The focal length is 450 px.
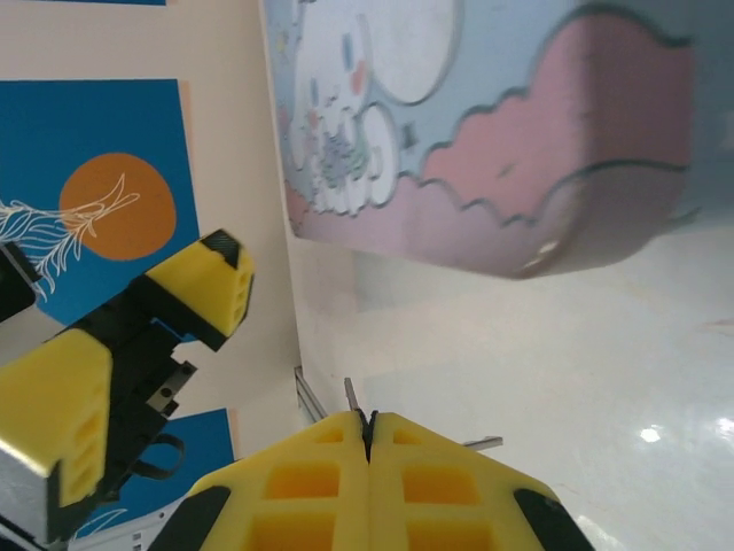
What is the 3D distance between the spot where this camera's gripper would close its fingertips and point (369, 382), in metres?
0.291

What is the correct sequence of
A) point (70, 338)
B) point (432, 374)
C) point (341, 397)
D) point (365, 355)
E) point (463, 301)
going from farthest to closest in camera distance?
1. point (341, 397)
2. point (365, 355)
3. point (432, 374)
4. point (463, 301)
5. point (70, 338)

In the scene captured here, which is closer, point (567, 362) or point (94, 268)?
point (567, 362)

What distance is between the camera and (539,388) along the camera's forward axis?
0.554ft

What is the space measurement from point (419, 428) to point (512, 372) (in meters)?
0.115

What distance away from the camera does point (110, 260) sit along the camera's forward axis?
26.94 inches

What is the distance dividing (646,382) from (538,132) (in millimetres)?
107

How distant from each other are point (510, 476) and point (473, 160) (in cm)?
4.6

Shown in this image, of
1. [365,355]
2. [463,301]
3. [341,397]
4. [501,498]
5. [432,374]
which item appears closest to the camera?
[501,498]

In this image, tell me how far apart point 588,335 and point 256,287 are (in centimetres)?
67.1

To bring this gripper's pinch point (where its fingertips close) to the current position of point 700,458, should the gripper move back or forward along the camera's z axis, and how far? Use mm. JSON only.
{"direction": "forward", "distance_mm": 19}

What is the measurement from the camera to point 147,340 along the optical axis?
24.6 cm

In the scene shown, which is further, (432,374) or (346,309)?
(346,309)

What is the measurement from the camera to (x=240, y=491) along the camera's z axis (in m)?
0.062

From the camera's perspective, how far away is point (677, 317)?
0.113 meters

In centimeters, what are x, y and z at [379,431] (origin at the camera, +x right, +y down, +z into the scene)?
(0.3, 2.9, 8.1)

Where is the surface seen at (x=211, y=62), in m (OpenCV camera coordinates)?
(-0.239, -0.332, 0.702)

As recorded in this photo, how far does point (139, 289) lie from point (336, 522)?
232 mm

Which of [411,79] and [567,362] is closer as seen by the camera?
[411,79]

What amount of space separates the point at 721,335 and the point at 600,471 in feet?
0.212

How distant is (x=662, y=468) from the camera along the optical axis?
0.403ft

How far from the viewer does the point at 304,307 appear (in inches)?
24.26

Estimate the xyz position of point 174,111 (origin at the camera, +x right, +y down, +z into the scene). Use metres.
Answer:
(-0.292, -0.251, 0.692)

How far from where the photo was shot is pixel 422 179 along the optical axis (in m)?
0.075

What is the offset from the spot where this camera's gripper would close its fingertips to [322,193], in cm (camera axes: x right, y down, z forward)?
(-1.4, -5.9, 4.6)

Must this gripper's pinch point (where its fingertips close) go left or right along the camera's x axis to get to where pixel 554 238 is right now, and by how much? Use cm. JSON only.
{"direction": "right", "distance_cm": 2.0}

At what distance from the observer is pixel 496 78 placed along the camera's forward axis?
5.3 centimetres
